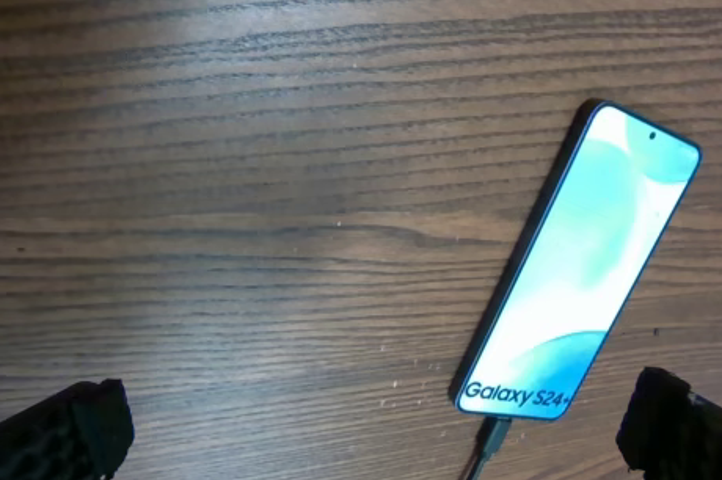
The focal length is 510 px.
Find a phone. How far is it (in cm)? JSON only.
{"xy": [628, 163], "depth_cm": 22.7}
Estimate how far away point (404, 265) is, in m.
0.216
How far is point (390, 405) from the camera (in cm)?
24.2
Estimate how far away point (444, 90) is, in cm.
19.3
